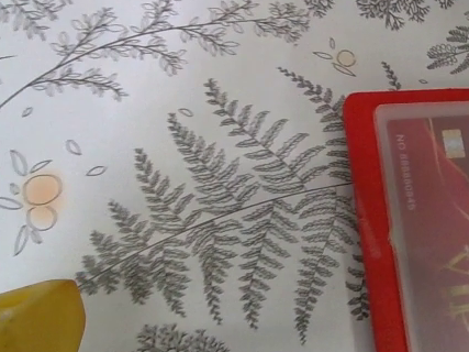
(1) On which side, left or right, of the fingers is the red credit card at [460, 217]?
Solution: Right
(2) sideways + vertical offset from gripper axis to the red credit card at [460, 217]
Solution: Right 0.065m and down 0.021m
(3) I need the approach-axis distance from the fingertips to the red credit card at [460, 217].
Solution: 0.058m
